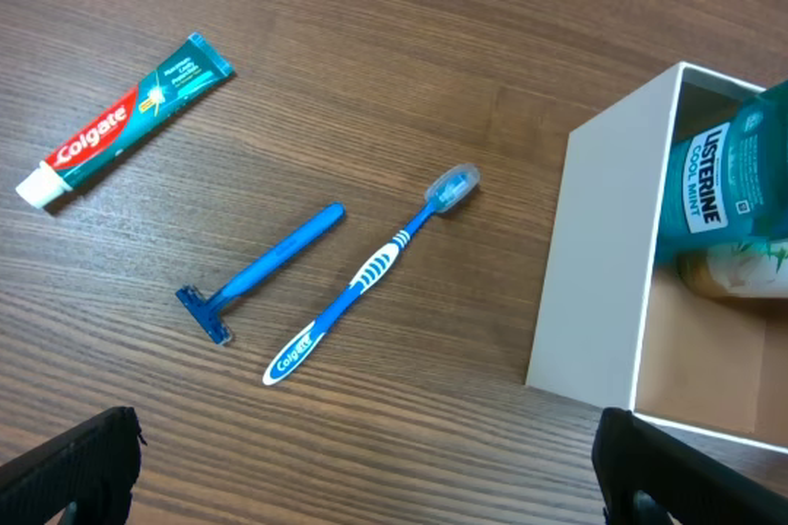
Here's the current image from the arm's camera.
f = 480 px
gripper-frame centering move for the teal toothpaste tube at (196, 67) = Left by 10.9 centimeters, up by 5.3 centimeters
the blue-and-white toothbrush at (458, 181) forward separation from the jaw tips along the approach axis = 22.5 centimeters
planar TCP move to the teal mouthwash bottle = Right by 17.0 centimeters, up by 1.3 centimeters
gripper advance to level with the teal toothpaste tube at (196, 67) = 24.8 centimeters
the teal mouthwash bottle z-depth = 20.9 centimeters
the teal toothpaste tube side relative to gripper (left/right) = Left
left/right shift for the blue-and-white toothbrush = Right by 5.7 centimeters
